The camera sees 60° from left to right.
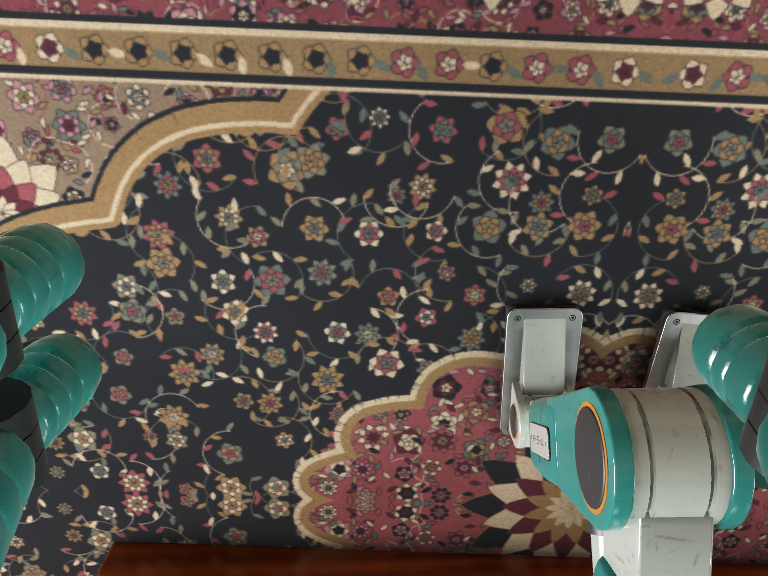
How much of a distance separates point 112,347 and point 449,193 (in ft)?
1.64

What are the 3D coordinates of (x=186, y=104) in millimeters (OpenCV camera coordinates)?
(-229, -213, 768)

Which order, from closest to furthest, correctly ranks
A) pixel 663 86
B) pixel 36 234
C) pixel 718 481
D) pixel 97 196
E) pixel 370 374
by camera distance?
1. pixel 36 234
2. pixel 718 481
3. pixel 663 86
4. pixel 97 196
5. pixel 370 374

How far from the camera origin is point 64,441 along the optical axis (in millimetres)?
966

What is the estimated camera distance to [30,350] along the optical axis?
124mm

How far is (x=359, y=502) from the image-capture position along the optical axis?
1.01m

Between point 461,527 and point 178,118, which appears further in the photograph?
point 461,527

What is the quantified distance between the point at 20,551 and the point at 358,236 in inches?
30.15

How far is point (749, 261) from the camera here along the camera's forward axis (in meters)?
0.84

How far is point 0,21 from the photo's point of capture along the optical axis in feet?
2.40

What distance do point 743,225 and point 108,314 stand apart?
82.5 cm

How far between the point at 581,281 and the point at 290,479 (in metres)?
0.51

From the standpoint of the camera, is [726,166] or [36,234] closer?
[36,234]

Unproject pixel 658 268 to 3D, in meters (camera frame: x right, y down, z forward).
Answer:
(0.352, -0.025, 0.848)

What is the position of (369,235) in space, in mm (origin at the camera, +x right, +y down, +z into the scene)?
(-18, -66, 832)

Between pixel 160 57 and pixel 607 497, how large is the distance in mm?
643

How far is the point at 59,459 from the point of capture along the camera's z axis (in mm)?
980

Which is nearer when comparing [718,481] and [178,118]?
[718,481]

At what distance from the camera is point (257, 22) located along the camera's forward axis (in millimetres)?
731

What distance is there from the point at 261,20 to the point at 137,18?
0.449ft

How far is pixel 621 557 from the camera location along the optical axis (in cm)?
49.6

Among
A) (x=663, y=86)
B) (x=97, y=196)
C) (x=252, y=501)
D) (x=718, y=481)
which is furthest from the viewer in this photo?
(x=252, y=501)

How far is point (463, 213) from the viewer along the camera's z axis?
82.0 cm
